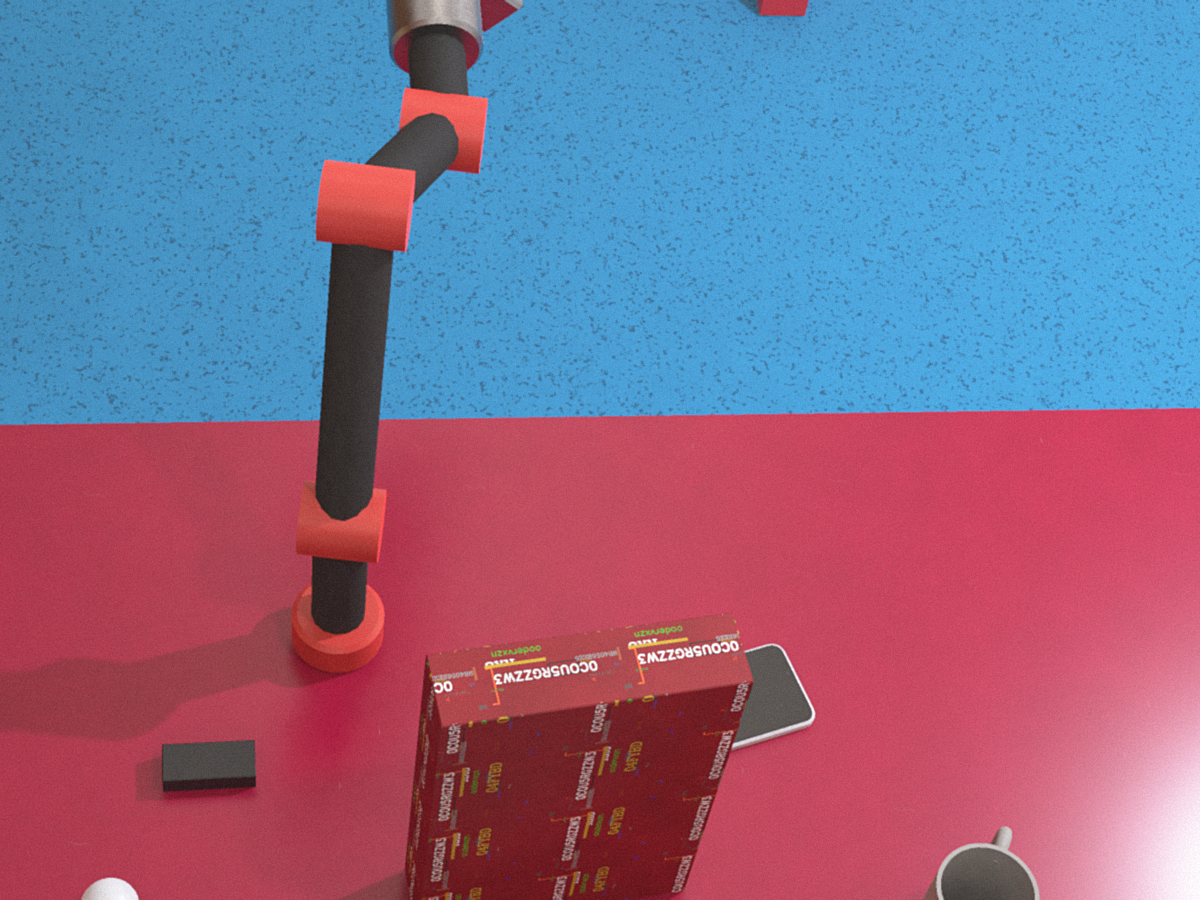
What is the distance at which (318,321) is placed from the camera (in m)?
2.710

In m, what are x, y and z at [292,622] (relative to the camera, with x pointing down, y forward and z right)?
(0.129, 1.672, -0.229)

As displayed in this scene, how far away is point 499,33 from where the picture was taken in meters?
3.036

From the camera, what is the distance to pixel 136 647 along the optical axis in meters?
1.679

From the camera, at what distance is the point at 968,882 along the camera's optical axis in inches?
62.83

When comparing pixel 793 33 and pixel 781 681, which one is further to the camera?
pixel 793 33

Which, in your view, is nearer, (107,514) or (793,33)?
(107,514)

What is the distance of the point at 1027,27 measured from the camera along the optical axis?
10.377ft

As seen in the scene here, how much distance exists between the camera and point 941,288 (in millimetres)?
2855

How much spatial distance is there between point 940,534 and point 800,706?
0.702 feet

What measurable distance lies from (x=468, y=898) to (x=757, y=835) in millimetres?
233

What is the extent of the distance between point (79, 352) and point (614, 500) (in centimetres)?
105.4

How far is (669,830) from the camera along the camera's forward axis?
1522 mm

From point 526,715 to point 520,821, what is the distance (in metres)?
0.143

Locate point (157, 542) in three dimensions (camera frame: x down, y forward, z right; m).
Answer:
(0.072, 1.735, -0.342)

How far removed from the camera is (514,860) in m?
1.505
